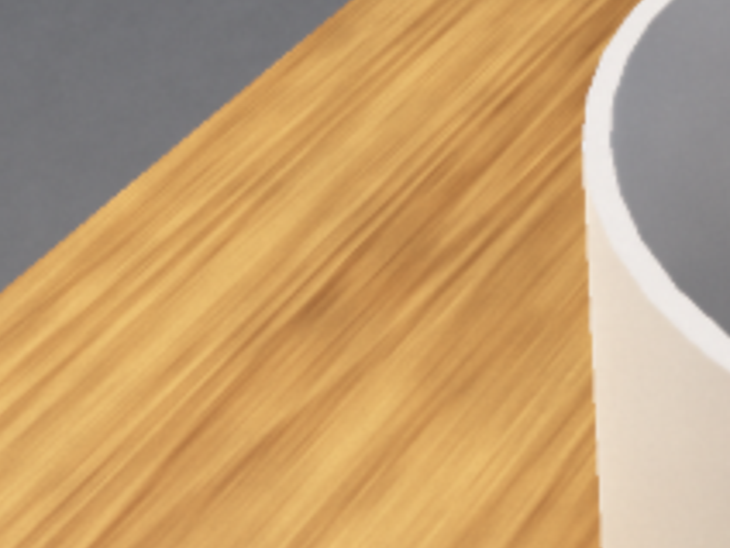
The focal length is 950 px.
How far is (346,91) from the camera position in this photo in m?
0.31

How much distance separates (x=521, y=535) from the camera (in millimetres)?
198

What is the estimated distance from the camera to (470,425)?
21.9 cm

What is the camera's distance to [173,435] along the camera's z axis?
0.776 ft

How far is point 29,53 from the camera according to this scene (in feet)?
5.97

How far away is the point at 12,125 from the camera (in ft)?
5.53

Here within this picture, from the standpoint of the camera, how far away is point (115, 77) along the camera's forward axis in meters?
1.72

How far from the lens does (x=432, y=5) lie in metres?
0.33
